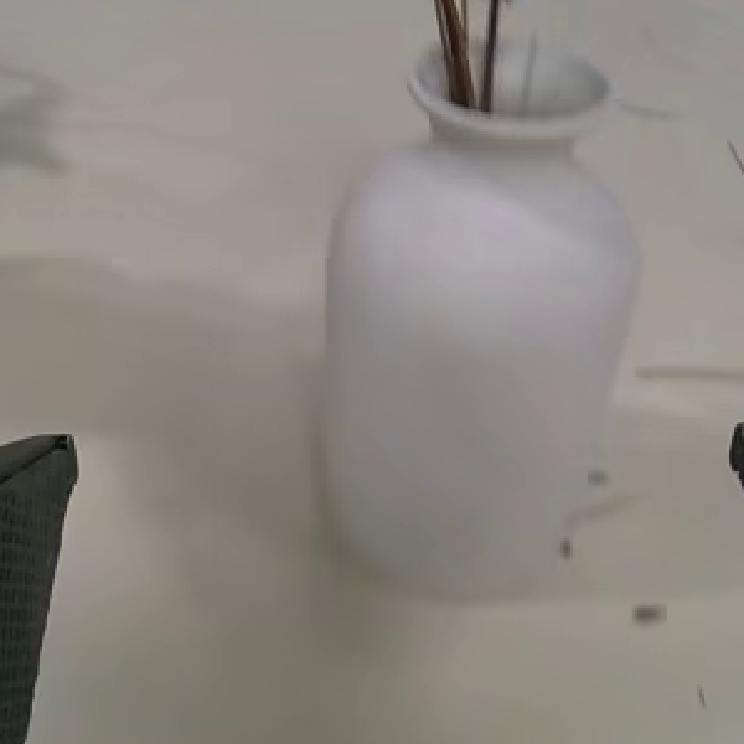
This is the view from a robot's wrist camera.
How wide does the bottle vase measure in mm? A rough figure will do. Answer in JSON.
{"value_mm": 75}
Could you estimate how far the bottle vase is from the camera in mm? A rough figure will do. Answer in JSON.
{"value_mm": 231}
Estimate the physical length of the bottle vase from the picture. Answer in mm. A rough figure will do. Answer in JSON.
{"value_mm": 138}
